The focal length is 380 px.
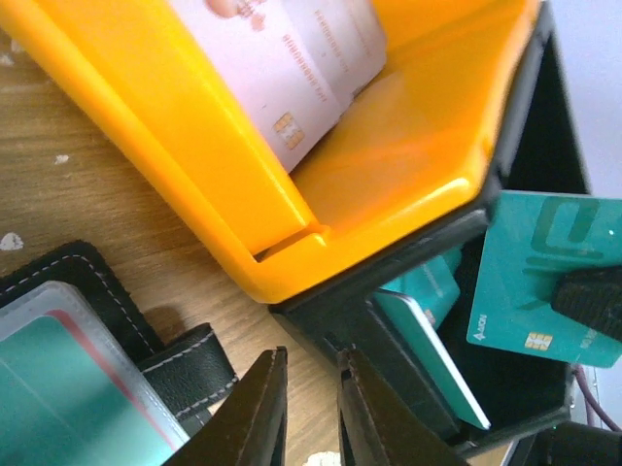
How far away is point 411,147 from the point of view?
0.12 m

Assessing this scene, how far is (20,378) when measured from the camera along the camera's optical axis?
0.08 m

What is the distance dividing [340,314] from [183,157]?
0.201 ft

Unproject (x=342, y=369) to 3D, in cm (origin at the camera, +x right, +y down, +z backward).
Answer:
(0.7, 2.9, -8.5)

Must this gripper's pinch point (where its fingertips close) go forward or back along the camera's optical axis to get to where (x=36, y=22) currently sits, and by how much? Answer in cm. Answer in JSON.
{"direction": "back", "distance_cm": 2.3}

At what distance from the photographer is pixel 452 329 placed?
0.654ft

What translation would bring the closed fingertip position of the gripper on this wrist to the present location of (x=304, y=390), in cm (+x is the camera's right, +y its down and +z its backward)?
(-0.3, 3.0, -6.3)

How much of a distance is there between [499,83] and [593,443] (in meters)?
0.36

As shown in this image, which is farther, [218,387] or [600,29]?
[600,29]

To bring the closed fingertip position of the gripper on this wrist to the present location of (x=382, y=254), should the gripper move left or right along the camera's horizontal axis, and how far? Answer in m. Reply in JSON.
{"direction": "right", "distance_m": 0.019}

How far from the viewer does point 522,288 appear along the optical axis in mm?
141

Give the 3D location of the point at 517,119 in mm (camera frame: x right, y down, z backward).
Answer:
(68, -38, -123)

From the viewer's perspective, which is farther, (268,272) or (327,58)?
(327,58)

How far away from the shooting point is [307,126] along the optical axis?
143mm

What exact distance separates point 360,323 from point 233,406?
0.188 ft

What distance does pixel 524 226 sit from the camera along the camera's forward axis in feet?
0.43

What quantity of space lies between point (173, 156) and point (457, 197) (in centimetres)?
7.1

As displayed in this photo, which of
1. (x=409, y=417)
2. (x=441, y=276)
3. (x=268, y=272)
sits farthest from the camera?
(x=441, y=276)

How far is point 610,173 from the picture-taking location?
50.6 cm

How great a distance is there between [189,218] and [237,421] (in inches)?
2.09

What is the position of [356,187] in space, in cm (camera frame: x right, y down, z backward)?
(1.4, -1.5, -11.4)

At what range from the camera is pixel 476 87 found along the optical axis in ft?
0.40

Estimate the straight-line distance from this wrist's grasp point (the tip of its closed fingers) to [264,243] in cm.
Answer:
3.5

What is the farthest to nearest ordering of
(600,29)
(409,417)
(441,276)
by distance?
(600,29), (441,276), (409,417)

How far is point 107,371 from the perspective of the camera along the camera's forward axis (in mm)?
91

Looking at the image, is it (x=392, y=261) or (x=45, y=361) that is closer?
(x=45, y=361)

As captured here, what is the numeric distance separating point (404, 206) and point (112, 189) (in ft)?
0.27
